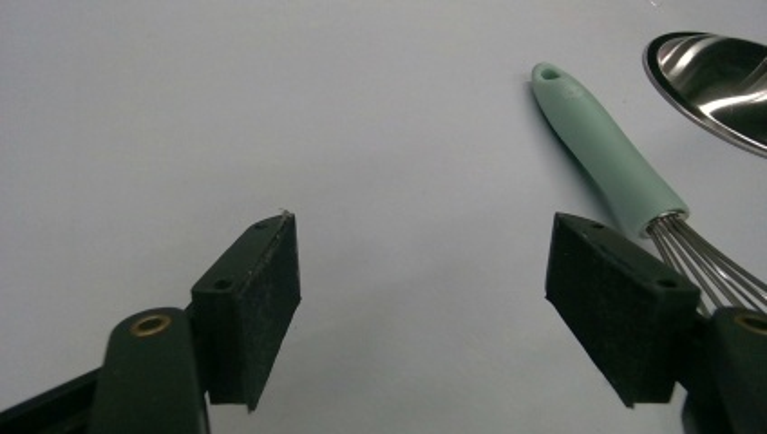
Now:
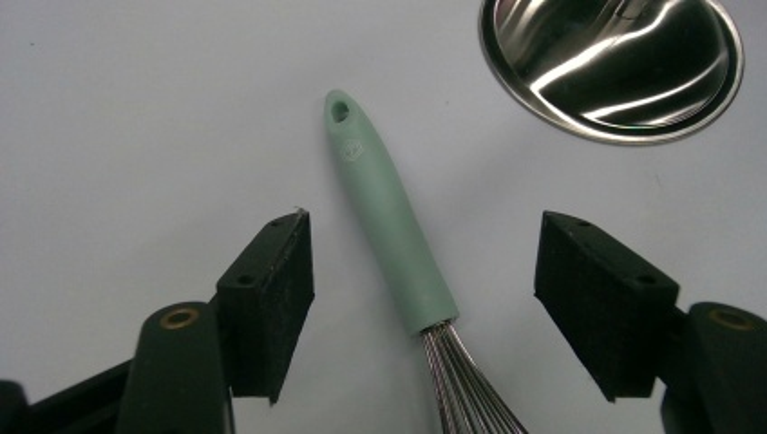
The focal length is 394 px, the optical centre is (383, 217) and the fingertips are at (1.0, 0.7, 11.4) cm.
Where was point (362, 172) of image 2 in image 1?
[581, 107]
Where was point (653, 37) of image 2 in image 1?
out of view
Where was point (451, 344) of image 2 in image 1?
[682, 226]
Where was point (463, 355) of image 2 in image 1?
[697, 235]
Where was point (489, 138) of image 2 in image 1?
[665, 132]
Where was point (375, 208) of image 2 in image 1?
[592, 130]
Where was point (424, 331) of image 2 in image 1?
[653, 220]
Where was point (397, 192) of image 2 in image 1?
[610, 121]
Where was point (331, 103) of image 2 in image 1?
[541, 70]
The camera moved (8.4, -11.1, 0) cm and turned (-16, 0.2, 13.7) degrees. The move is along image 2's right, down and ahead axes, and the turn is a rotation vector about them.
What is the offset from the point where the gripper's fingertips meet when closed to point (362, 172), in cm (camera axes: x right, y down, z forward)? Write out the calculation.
Same point in image 1: (581, 107)
Lens distortion: small
Corrected for the turn = (581, 107) rotated by (16, -0.2, -13.7) degrees = (558, -78)
Shift in y = -78 − 172 = -250 px
Pixels from centre = -78 − 217 = -295 px
Depth = (focal length × move down − pixels from centre × move ahead) / shift = (394 × (-11.1) − (-295) × 0) / (-250) = (-4373.4 − 0) / (-250) = -4373.4 / (-250) = 17.5 cm
Right of the camera = (x − centre x) × depth / focal length = (362 − 383) × 17.5 / 394 = -0.9 cm
Down from the camera = (y − centre y) × depth / focal length = (172 − 217) × 17.5 / 394 = -2.0 cm
From the fingertips = (right, down, depth) − fingertips = (-0.9, -2.0, 17.5) − (1.0, 0.7, 11.4) = (-1.9, -2.7, 6.1) cm
Between the fingers? no
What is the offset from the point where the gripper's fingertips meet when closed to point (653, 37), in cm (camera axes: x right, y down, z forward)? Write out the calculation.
Same point in image 1: out of view, so can't triangulate
Estimated depth ≈ 22.0 cm
Right of the camera ≈ 15.3 cm
Down from the camera ≈ -10.2 cm
From the fingertips = (right, down, depth) − fingertips = (15.3, -10.2, 22.0) − (1.0, 0.7, 11.4) = (14.3, -10.9, 10.6) cm
Between the fingers? no
